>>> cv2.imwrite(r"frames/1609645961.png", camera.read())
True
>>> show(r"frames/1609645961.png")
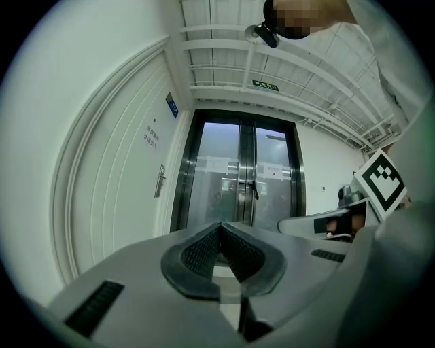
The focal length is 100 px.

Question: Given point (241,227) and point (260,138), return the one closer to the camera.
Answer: Point (241,227).

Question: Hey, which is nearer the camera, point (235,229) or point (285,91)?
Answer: Point (235,229).

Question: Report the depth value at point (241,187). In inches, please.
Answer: Approximately 54.0 in.

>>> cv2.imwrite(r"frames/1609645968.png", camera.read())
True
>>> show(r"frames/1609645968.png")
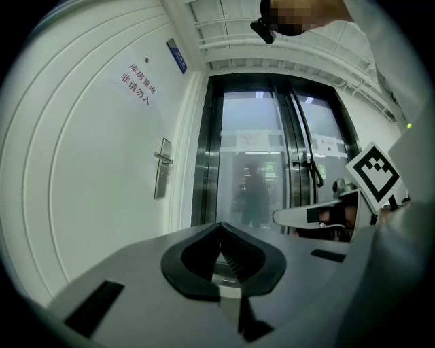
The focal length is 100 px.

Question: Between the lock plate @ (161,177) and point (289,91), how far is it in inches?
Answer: Approximately 64.6 in.

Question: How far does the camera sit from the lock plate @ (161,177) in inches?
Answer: Approximately 20.2 in.

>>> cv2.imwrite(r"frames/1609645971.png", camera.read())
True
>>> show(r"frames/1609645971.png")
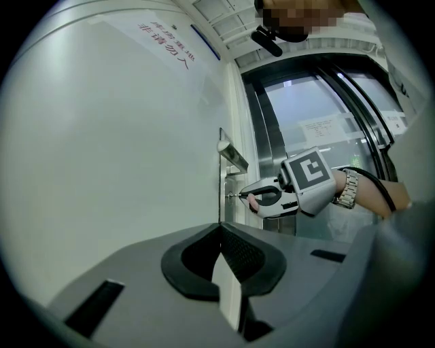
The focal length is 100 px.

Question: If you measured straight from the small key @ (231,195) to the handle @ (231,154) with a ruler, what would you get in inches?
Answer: Approximately 5.2 in.

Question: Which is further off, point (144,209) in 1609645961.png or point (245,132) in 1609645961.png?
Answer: Point (245,132) in 1609645961.png.

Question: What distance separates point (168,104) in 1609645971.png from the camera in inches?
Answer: Approximately 5.9 in.

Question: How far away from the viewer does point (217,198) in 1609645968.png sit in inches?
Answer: Approximately 35.8 in.

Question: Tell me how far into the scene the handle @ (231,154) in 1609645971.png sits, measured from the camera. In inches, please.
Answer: Approximately 6.8 in.

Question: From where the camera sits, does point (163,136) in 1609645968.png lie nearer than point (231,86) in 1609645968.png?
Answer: Yes.

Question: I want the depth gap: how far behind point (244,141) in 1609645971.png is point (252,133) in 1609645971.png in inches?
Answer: Approximately 2.7 in.

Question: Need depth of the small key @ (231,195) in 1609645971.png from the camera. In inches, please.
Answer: Approximately 10.5 in.

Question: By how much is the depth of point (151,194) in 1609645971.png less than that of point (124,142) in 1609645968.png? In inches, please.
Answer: 7.5 in.

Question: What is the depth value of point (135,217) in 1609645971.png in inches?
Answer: Approximately 3.6 in.

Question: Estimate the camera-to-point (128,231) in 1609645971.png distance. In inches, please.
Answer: Approximately 3.2 in.

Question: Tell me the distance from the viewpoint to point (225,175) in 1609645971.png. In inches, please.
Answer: Approximately 10.0 in.

